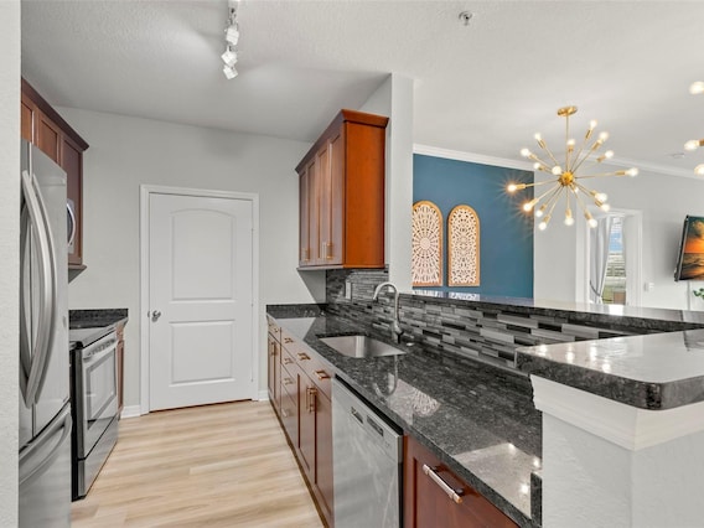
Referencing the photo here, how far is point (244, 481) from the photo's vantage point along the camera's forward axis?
240cm

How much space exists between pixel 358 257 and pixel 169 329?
2092 mm

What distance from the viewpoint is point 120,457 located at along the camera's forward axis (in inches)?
106

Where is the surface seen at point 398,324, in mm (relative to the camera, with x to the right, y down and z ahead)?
(290, 373, 2350)

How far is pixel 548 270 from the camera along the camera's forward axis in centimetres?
478

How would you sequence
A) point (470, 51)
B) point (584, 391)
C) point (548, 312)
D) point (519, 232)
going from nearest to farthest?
point (584, 391)
point (548, 312)
point (470, 51)
point (519, 232)

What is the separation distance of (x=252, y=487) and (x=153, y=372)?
1.74 meters

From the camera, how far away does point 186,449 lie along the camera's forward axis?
2.82m

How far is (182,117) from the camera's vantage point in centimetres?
344

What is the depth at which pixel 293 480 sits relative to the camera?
2.41 metres

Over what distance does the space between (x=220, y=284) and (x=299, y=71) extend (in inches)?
83.1

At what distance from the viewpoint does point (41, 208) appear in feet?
4.59

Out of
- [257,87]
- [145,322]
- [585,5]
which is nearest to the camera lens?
[585,5]

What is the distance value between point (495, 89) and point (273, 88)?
172cm

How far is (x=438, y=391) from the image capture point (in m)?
1.42

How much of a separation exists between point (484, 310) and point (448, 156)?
10.1 feet

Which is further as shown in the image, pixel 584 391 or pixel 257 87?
pixel 257 87

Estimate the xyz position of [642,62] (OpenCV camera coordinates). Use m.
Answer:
(1.97, -1.37, 2.54)

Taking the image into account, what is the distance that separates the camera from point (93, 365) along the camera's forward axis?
93.7 inches

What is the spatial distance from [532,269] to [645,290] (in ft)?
5.80

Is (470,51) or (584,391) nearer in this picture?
(584,391)

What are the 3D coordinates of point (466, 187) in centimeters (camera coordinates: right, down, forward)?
(136, -90, 447)

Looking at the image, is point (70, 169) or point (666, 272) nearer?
point (70, 169)
